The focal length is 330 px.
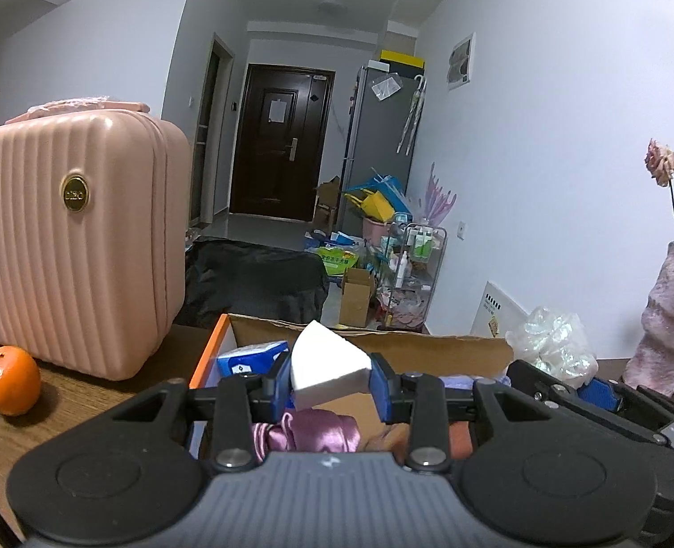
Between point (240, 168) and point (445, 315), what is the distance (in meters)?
3.60

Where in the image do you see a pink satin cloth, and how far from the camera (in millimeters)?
(316,429), 156 millimeters

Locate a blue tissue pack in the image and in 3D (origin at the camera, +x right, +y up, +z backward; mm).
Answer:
(251,360), at (-56, -57, -210)

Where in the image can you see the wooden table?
[89, 395]

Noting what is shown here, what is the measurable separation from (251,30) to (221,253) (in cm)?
391.1

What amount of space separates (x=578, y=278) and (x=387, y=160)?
7.038 feet

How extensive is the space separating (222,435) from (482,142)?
5.784 feet

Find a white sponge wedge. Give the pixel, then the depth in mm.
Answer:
[328, 368], 137 mm

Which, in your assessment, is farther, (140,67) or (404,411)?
(140,67)

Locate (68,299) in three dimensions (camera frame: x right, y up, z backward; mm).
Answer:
(-216, -20, -204)

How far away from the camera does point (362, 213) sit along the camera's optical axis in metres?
2.62

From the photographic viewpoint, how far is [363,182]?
2.73 metres

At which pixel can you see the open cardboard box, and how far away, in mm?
[446, 344], 314 mm

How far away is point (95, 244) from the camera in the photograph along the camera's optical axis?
0.634 feet

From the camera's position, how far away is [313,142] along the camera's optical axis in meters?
4.24

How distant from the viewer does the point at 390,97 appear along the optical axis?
8.196 feet

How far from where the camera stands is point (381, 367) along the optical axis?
12.4 centimetres

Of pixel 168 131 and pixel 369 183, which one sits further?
pixel 369 183

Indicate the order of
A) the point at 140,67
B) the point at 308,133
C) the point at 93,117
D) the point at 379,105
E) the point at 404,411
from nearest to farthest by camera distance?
1. the point at 404,411
2. the point at 93,117
3. the point at 140,67
4. the point at 379,105
5. the point at 308,133

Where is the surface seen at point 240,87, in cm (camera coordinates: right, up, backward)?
(-127.9, 249.1, -382.4)

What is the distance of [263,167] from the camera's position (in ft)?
14.15

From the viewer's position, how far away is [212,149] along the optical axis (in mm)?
3422
